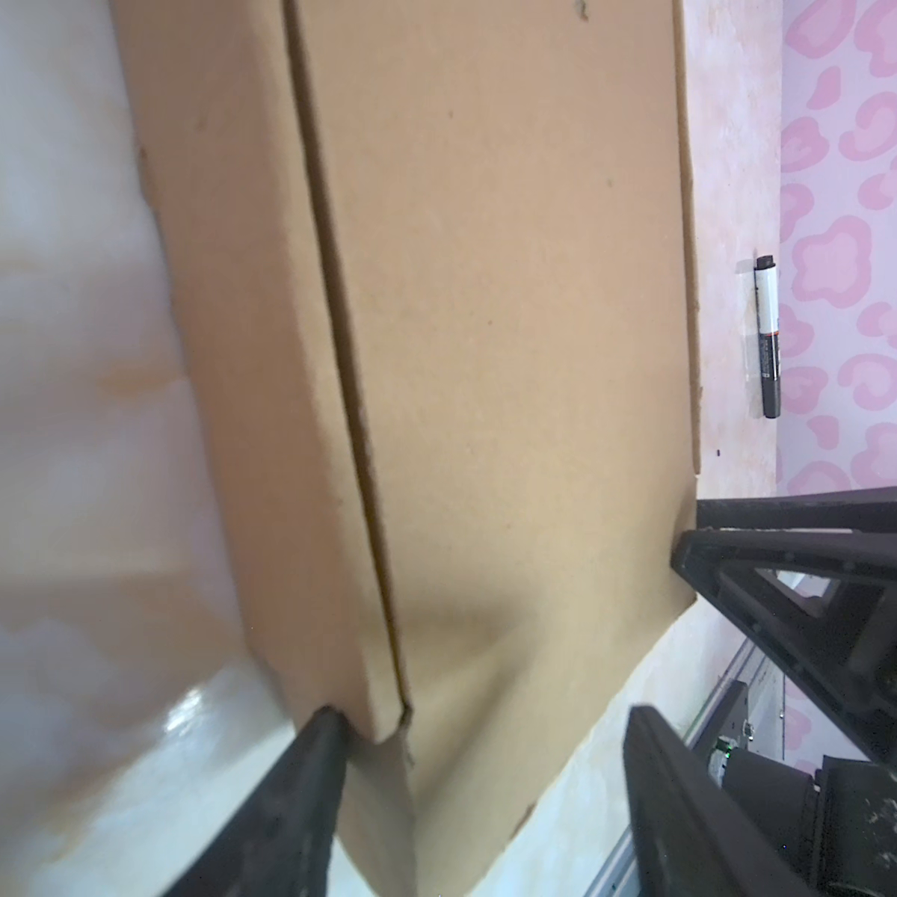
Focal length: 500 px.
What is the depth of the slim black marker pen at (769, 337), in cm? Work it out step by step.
Actual size ≈ 14.5 cm
Edge pixels: (764, 256), (774, 418)
Size in the image = √((774 − 764)² + (418 − 256)²) = 162 px
Depth = focal length × actual size ÷ size in the image = 500 × 14.5 ÷ 162 = 44.8 cm
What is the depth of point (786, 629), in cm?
16.1
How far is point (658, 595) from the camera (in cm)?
16.8
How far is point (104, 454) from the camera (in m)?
0.092
